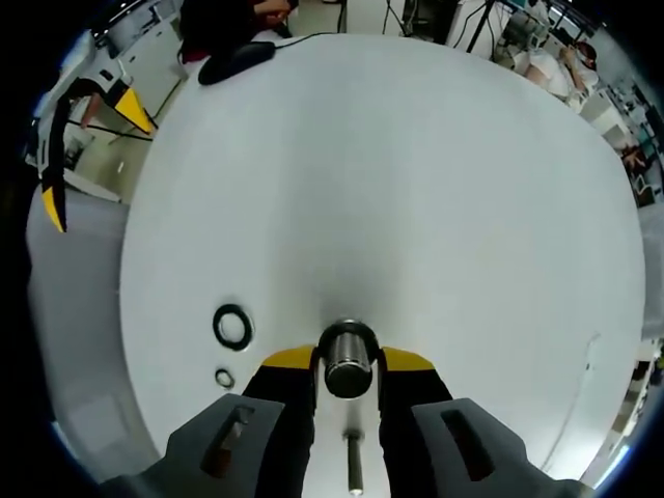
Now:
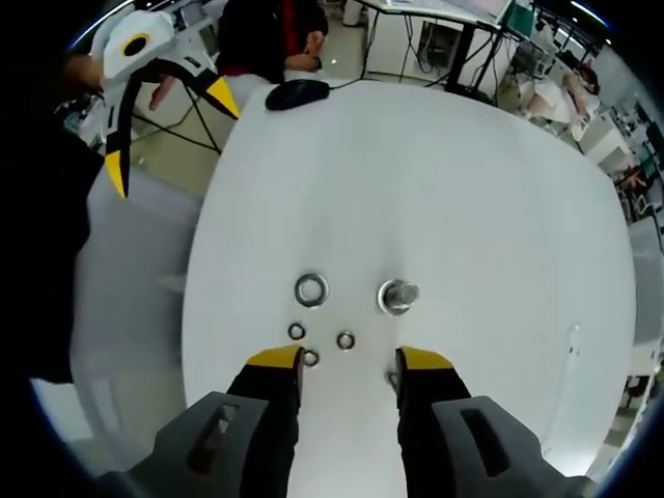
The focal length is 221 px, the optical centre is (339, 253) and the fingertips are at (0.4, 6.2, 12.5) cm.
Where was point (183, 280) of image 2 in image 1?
[120, 303]
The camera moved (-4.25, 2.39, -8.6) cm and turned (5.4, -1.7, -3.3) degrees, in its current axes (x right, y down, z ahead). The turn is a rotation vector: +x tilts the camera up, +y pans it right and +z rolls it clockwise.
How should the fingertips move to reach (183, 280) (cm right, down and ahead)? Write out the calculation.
In image 1: (120, 303)
Lens distortion: too large to triangulate
Depth by eye ≈ 24.8 cm
Right of the camera ≈ -21.6 cm
Down from the camera ≈ 3.7 cm
Offset = (right, down, depth) − fingertips = (-21.6, 3.7, 24.8) − (0.4, 6.2, 12.5) = (-22.0, -2.5, 12.3) cm
Between the fingers? no
